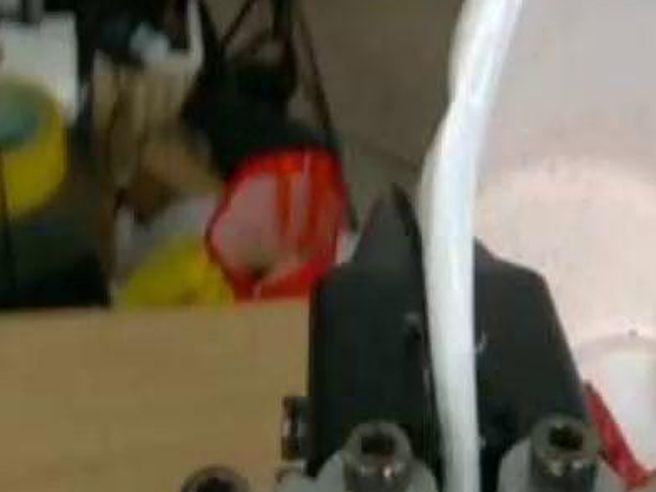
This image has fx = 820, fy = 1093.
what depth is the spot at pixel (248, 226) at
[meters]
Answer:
about 1.515 m
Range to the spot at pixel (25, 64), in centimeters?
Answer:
about 104.3 cm
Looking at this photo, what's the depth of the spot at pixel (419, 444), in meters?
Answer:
about 0.106 m
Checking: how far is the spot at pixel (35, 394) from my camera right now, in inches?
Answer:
about 21.9 in
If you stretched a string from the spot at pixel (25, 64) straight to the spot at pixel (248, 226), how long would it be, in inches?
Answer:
about 21.6 in
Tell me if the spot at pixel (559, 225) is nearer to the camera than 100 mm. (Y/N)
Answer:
N
